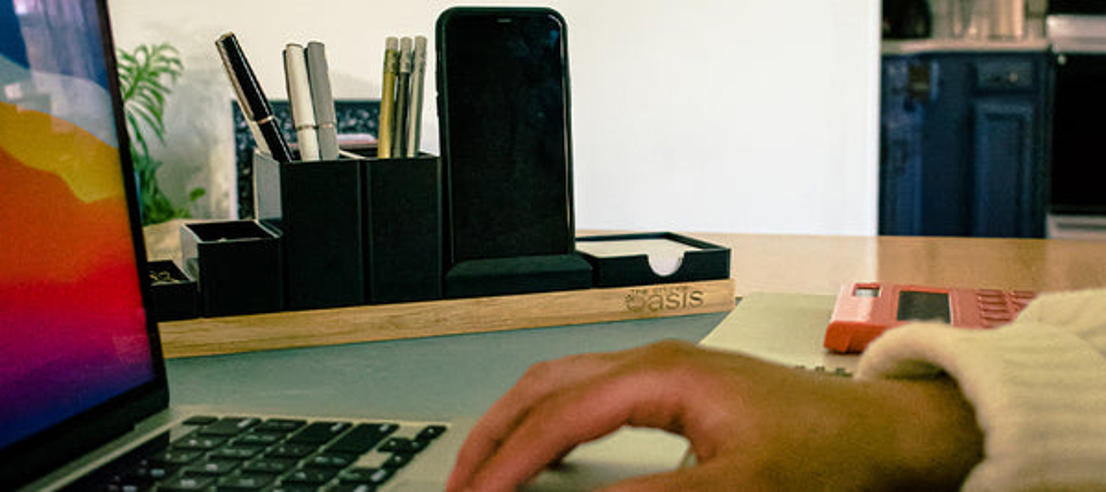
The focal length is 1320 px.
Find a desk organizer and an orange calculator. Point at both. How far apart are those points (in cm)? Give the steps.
Desk organizer: pixel (435, 317), depth ≈ 71.9 cm
Orange calculator: pixel (915, 306), depth ≈ 68.0 cm
Offset across the image ≈ 25.0 cm
Depth offset = 71.9 - 68.0 = 3.9 cm
Straight-line distance = √(offset across the image² + depth offset²) = √(25.0² + 3.9²) = 25.3 cm
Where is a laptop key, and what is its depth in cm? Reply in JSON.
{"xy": [364, 437], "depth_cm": 50.9}
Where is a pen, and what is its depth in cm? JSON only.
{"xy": [251, 98], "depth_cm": 70.6}
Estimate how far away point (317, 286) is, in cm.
70.2
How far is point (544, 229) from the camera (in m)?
0.747
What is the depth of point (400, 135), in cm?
73.1
